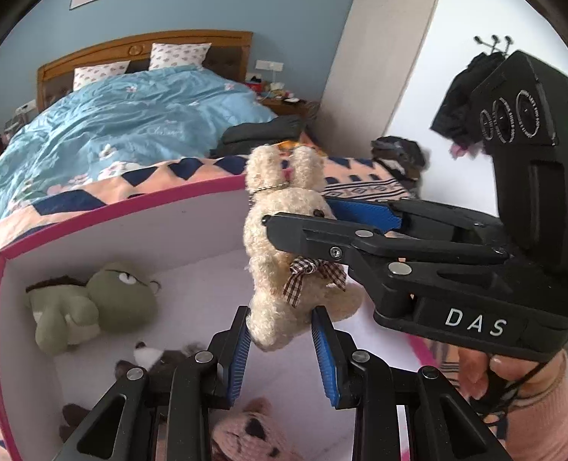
Prompt: Please give distance of the point at (249, 293) from the point at (319, 215). Report lengths in centimetres.
Response: 14.3 cm

Prompt: Please give distance of the point at (263, 338) from the point at (417, 89). Report lengths in centimetres.
Response: 181.8 cm

Prompt: Please give distance of the point at (250, 396) from the point at (202, 97). Report lengths in centimetres.
Response: 136.9 cm

Prompt: is the point at (250, 396) closer than 7 cm to the camera
(Y/N)
Response: N

Prompt: Is the point at (417, 89) or the point at (307, 294) the nearer one?
Response: the point at (307, 294)

Prompt: How far away does the point at (263, 338) sit from the point where this was shot (centimetres)?
Response: 9.5 cm

